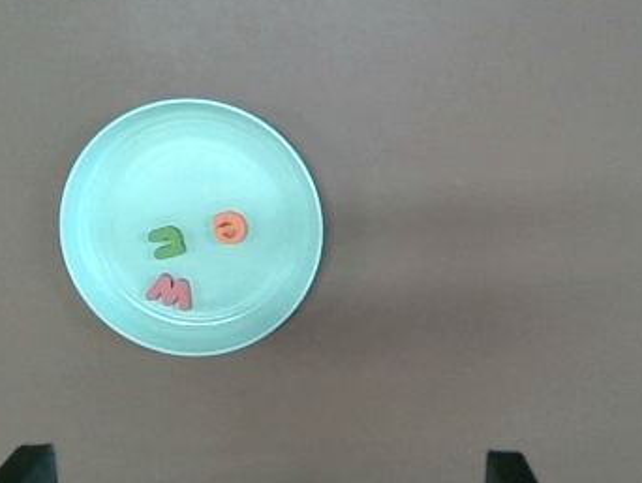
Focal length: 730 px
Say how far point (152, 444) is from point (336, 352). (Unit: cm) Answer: 17.3 cm
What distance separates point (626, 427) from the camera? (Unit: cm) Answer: 60.6 cm
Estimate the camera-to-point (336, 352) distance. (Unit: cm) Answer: 59.4 cm
